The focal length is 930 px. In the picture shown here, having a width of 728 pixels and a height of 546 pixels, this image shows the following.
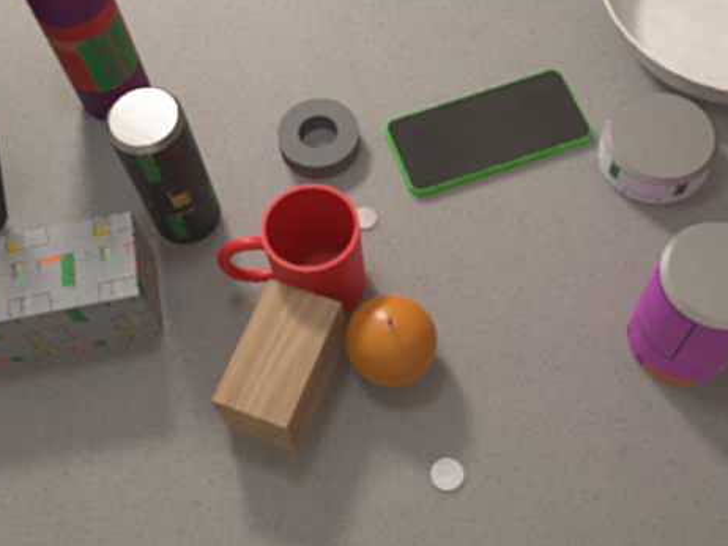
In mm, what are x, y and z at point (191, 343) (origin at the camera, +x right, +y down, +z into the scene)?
(-128, 53, 689)

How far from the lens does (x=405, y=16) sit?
2.678 feet

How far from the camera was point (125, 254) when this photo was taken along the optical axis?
647 millimetres

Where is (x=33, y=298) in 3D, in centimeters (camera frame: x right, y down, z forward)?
(-22.6, 1.8, 63.6)

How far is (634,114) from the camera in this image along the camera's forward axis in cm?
71.6

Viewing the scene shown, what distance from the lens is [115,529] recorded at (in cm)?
63.0

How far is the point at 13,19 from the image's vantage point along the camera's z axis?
2.755 feet

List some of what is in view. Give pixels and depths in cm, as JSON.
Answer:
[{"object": "can", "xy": [703, 302], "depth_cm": 56.3}, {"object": "coin", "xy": [446, 474], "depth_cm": 63.3}]

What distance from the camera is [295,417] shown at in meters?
0.609

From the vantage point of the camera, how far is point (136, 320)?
2.182 feet

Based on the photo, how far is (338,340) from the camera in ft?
2.158
